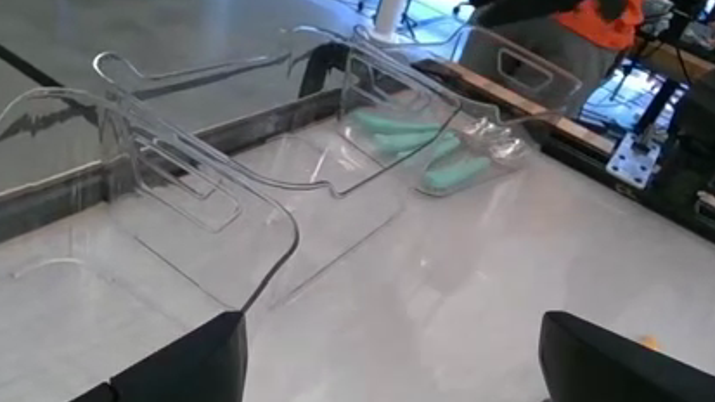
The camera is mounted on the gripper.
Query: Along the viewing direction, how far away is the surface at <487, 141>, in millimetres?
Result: 653 millimetres
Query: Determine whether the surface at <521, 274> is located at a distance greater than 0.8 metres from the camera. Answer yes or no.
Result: no
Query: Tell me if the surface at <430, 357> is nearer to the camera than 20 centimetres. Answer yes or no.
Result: no
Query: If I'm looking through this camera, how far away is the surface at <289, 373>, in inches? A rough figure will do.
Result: 13 inches
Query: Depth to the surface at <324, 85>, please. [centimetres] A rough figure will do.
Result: 65 centimetres
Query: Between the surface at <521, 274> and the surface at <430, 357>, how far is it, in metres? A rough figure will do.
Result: 0.15 metres
